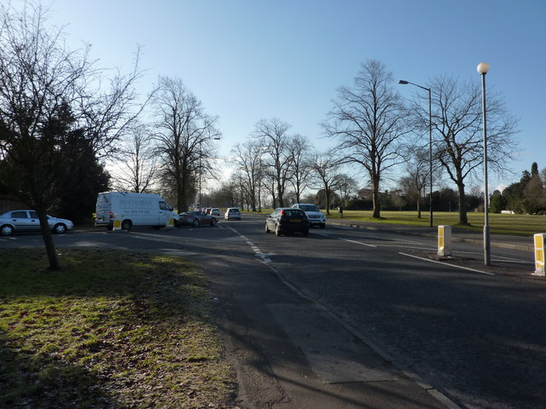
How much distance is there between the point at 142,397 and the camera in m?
3.60

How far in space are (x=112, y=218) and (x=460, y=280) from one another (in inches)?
925

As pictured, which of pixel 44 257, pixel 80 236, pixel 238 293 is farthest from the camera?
pixel 80 236

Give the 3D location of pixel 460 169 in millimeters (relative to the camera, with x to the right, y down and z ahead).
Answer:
(15463, -2923, 32812)

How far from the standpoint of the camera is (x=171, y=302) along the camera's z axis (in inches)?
283

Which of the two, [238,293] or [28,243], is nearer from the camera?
[238,293]

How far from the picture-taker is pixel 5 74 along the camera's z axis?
8438mm

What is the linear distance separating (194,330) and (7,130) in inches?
246

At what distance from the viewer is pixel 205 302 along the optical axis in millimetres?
7117

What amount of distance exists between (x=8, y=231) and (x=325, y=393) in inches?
1001

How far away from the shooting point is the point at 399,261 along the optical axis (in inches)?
493

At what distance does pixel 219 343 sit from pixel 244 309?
1.80 meters

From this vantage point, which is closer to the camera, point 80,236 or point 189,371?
point 189,371

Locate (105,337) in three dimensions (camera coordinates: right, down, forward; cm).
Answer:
(-225, 179, 534)

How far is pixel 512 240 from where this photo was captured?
20.6 m

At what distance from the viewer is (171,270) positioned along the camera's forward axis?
10516 mm

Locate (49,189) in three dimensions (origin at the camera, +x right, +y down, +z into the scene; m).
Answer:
(-5.40, -0.36, 9.62)

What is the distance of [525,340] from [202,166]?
43576mm

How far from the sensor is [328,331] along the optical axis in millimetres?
5645

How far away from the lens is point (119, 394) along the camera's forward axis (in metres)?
3.68

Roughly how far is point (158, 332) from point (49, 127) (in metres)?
5.79

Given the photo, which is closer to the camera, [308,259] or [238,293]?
[238,293]

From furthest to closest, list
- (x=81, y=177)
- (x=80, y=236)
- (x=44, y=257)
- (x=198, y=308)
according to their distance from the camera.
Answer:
(x=80, y=236) > (x=44, y=257) > (x=81, y=177) > (x=198, y=308)
